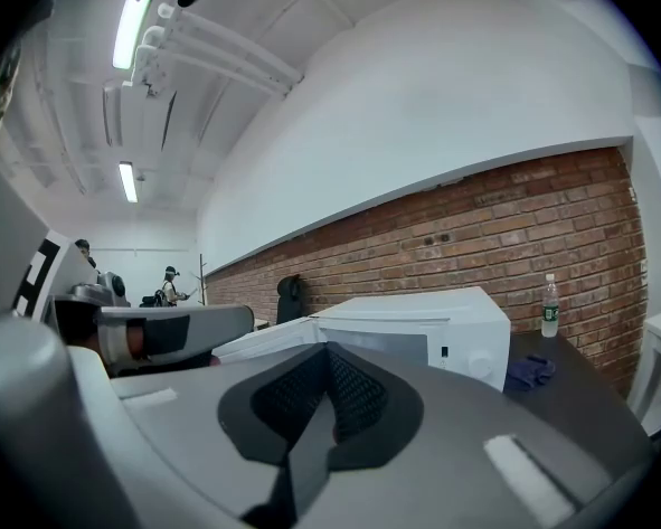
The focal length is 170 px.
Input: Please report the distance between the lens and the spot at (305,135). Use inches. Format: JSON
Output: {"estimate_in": 37.9}
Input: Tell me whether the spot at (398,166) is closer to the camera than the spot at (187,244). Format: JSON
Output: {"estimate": true}
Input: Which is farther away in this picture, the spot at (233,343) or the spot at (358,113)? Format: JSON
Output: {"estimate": "spot at (358,113)"}
